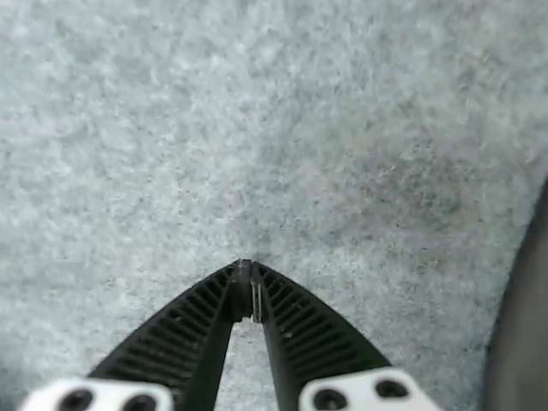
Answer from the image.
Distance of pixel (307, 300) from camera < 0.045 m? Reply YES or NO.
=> NO
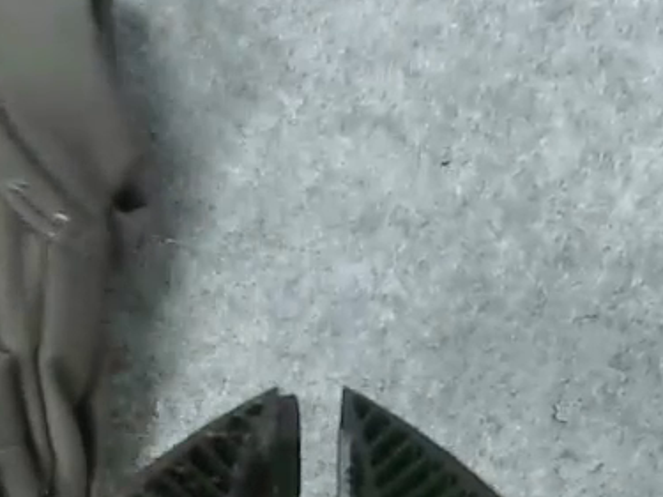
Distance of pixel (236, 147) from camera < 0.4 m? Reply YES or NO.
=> YES
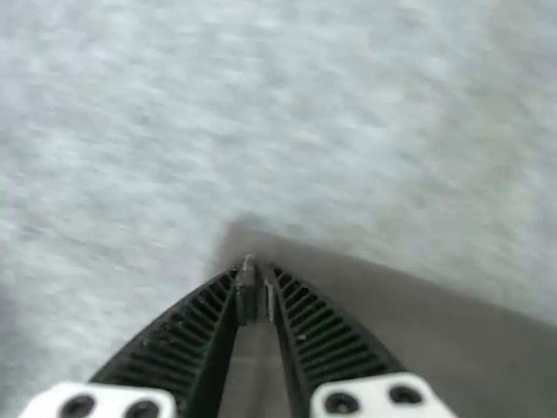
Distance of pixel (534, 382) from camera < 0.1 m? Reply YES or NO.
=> NO
